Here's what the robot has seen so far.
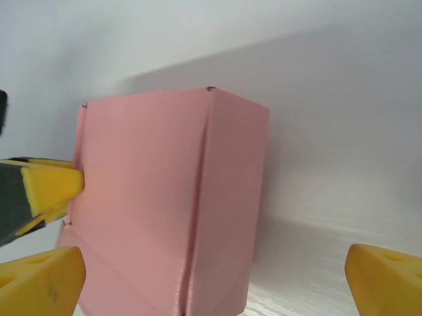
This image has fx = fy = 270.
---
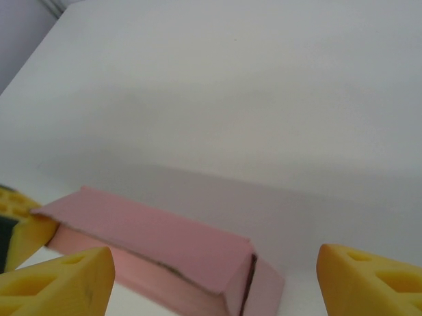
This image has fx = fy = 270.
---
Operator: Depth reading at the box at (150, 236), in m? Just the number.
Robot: 0.151
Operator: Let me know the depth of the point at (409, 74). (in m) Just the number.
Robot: 0.259
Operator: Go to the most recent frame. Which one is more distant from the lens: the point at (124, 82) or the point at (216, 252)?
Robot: point at (124, 82)
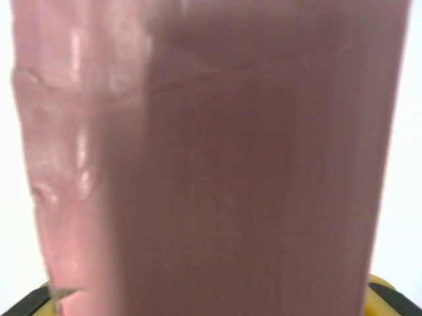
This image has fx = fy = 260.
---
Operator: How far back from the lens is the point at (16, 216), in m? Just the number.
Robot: 0.150
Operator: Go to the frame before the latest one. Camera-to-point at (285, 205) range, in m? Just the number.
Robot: 0.243
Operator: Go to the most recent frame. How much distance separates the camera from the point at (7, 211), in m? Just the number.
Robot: 0.148
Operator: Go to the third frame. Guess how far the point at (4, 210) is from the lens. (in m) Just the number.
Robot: 0.148
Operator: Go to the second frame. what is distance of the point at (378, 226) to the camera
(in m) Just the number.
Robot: 0.208
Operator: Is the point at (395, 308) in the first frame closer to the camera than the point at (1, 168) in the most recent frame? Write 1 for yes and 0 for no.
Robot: 1
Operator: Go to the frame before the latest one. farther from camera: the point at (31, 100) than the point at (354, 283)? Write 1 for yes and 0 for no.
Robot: 1
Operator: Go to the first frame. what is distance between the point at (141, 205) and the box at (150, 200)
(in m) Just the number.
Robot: 0.008
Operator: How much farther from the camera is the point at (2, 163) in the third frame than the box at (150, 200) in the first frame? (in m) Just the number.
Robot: 0.025
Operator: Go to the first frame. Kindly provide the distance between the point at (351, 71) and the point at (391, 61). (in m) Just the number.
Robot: 0.017
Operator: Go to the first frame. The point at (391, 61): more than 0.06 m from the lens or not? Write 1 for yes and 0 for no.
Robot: 1
